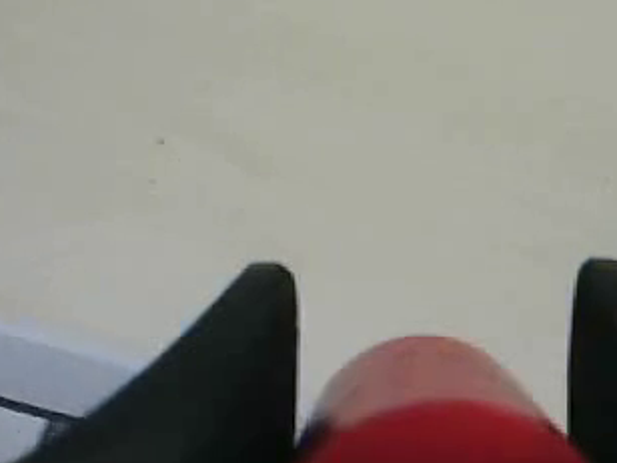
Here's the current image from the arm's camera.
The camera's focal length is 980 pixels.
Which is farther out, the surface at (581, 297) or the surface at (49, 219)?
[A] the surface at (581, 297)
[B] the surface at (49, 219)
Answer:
B
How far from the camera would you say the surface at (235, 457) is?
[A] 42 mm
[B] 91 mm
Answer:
B
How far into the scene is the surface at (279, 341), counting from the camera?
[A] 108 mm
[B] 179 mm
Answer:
A
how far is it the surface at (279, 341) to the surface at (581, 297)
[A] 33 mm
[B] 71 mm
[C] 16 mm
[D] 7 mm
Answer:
A
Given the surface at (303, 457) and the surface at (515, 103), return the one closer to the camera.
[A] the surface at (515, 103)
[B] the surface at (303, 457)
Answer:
B
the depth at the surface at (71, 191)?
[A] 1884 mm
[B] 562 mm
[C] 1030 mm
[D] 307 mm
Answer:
D
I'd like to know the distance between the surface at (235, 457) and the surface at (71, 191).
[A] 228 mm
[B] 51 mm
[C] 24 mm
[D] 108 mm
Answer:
A
